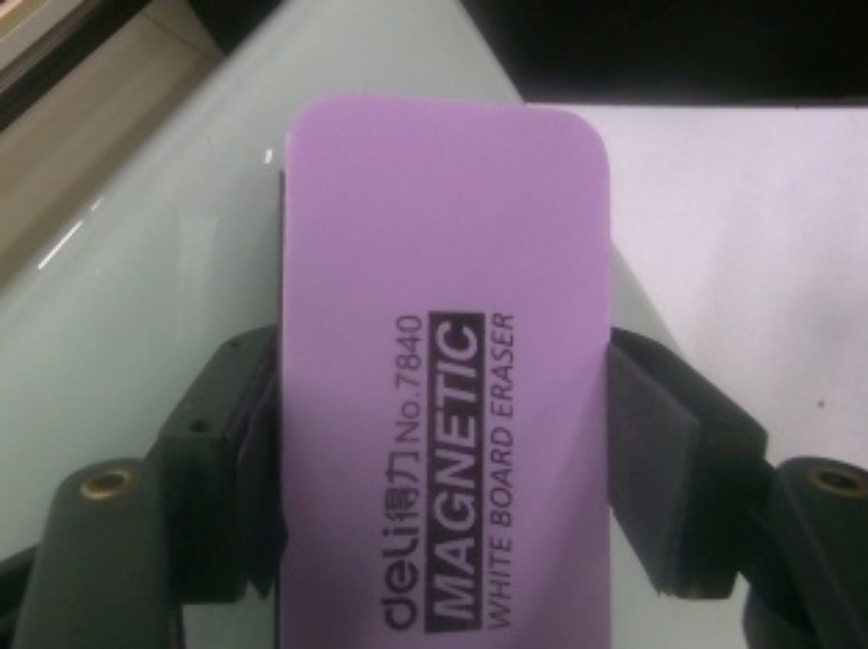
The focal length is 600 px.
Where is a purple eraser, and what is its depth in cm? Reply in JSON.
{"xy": [445, 331], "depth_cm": 8.0}
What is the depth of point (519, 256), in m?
0.08
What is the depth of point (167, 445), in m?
0.07
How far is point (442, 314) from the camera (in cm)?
8.0
